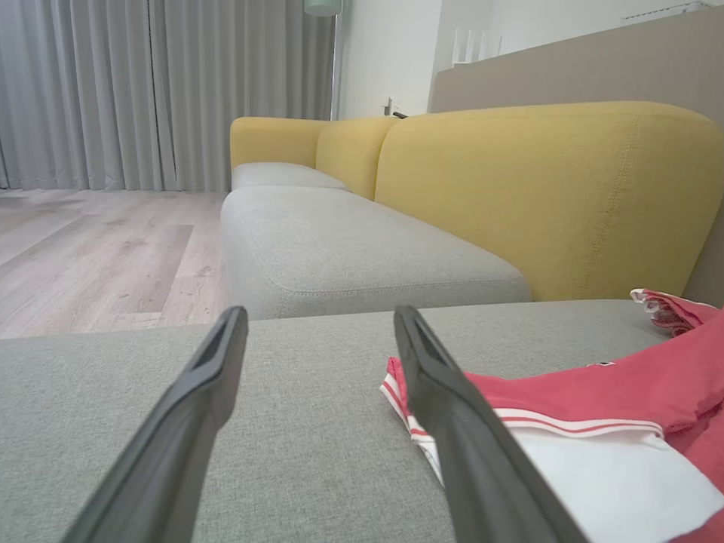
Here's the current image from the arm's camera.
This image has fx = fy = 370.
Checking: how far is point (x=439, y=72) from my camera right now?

Approx. 1784 millimeters

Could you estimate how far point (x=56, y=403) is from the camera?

Approx. 235 millimeters

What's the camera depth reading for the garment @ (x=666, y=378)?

Approx. 293 millimeters

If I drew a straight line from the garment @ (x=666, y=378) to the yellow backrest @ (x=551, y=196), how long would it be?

Approx. 575 millimeters

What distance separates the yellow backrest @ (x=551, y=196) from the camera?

Approx. 796 millimeters

